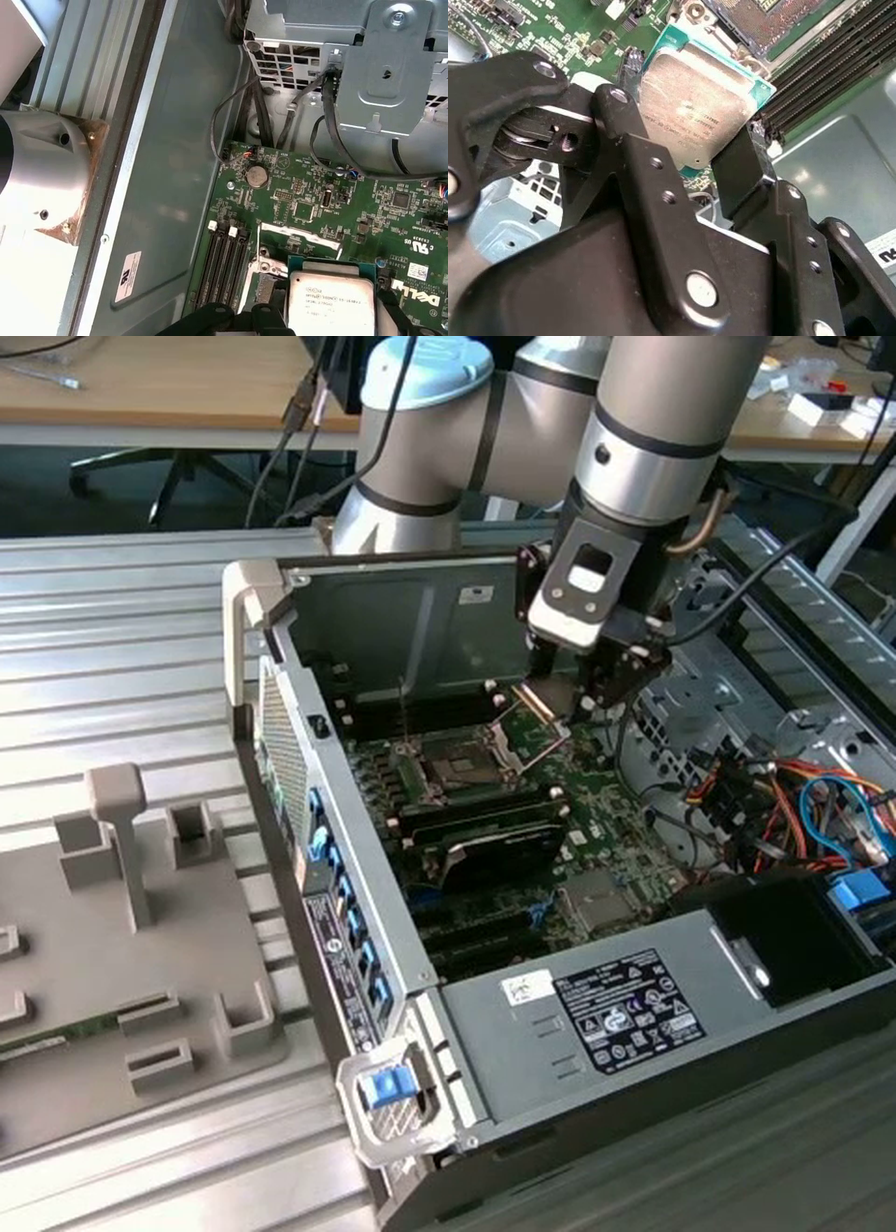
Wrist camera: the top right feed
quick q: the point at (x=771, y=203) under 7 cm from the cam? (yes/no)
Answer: no
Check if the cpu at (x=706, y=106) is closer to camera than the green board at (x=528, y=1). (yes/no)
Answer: yes
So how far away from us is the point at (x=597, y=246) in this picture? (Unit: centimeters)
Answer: 7.3 cm
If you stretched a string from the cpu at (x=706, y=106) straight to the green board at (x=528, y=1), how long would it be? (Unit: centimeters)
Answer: 13.2 cm
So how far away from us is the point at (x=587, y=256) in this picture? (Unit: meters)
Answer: 0.070 m
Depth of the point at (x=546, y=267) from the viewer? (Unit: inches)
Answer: 2.5 in
